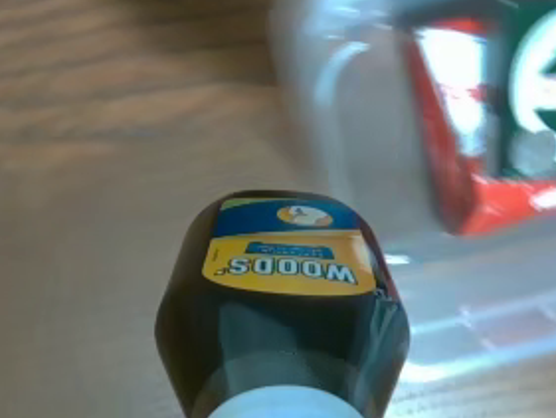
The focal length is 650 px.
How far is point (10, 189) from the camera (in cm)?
28.7
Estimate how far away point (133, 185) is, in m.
0.289
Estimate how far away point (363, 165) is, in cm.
29.1
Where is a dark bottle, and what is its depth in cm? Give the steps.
Location: (279, 325)
Endpoints: (177, 393), (390, 393)
Apparent span = 390 - 177 = 213 px
Real span ≈ 3.7 cm
Distance from the camera = focal length · real span / apparent span = 650 · 3.7 / 213 = 11.3 cm
